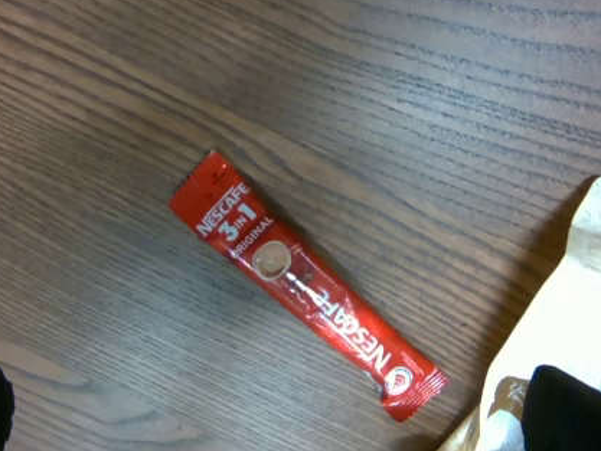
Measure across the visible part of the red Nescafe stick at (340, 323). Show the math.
Physical size ≈ 15.5 cm
Edge pixels: (189, 176), (422, 404)
Size in the image = √((422 - 189)² + (404 - 176)²) = 326 px
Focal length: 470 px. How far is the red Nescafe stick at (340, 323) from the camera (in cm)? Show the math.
Distance = focal length × physical size / size in the image = 470 × 15.5 / 326 = 22.3 cm
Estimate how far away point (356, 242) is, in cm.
21.6
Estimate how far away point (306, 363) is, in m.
0.236
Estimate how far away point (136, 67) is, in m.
0.203
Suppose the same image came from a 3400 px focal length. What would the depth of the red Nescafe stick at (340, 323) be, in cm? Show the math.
Distance = focal length × physical size / size in the image = 3400 × 15.5 / 326 = 161.7 cm
